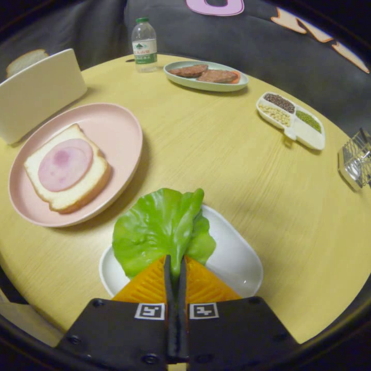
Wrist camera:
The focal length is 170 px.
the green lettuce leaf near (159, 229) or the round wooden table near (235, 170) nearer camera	green lettuce leaf
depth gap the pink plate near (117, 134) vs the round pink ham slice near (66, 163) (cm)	4.8
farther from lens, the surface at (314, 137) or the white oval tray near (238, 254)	surface at (314, 137)
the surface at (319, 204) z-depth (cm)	19.0
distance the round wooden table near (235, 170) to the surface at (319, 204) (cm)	14.6
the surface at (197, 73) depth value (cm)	30.9
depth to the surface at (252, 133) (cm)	24.4
